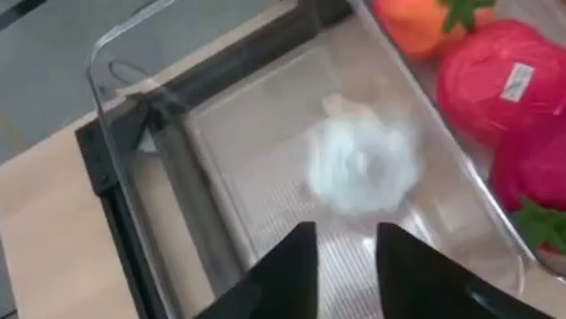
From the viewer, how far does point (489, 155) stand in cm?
27.9

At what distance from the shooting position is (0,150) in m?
1.532

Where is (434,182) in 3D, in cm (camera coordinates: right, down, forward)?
(10.5, 1.6, 29.1)

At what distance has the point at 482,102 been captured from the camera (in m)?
0.239

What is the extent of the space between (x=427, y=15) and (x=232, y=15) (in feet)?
0.467

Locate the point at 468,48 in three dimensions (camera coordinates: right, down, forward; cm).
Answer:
(10.9, -6.5, 24.6)

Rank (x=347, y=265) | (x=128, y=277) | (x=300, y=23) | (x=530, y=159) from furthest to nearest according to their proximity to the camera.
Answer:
1. (x=300, y=23)
2. (x=128, y=277)
3. (x=347, y=265)
4. (x=530, y=159)

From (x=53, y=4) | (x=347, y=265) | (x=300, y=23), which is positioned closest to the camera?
(x=347, y=265)

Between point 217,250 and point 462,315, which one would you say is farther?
point 217,250

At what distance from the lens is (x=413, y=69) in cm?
31.3

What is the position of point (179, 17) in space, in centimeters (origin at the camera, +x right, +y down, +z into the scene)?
(-6.8, -9.3, 28.8)

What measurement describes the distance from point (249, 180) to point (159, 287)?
0.099m

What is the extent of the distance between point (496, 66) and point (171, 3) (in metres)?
0.197

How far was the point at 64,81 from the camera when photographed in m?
1.533

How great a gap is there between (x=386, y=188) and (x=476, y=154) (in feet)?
0.212

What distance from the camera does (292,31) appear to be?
339 mm

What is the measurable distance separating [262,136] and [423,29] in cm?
14.0

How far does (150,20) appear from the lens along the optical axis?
0.900 ft

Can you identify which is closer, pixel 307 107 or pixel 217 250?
pixel 217 250

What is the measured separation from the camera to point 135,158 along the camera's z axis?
34.0cm

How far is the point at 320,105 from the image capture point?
0.327 m

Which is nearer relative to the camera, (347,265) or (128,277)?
(347,265)

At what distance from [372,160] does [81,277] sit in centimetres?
24.0
